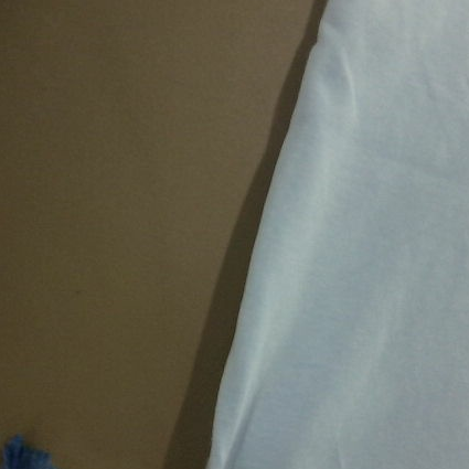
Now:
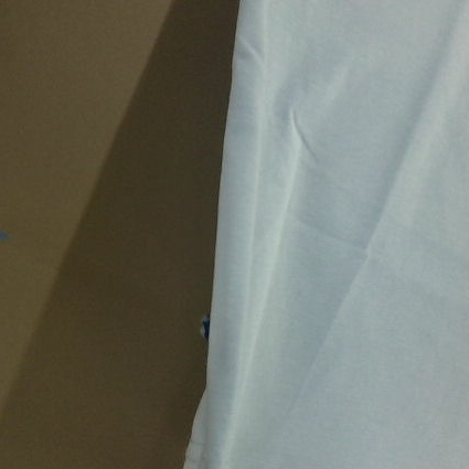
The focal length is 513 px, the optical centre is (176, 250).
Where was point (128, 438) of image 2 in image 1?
out of view
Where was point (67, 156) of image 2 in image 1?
[176, 367]
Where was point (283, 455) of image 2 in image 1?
out of view
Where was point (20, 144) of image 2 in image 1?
[113, 361]
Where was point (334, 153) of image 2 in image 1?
out of view
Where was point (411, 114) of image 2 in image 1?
out of view
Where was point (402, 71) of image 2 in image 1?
out of view
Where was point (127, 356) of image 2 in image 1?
out of view
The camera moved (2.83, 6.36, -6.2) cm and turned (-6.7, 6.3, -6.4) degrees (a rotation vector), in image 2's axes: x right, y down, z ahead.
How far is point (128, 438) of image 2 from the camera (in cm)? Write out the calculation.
Match in image 1: out of view, so can't triangulate
Estimated depth: about 26.2 cm
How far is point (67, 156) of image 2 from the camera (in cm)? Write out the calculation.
Match in image 1: (176, 367)
Lens distortion: small
Corrected for the turn = (176, 367) rotated by (6.7, -6.3, 6.4) degrees = (110, 302)
Shift in y = 302 - 156 = 146 px
Pixels from centre = 302 - 250 = 52 px
Depth = (focal length * move down - pixels from centre * move ahead) / shift = (513 * 6.36 - 52 * (-6.2)) / 146 = (3262.68 - (-322.4)) / 146 = 3585.08 / 146 = 24.6 cm
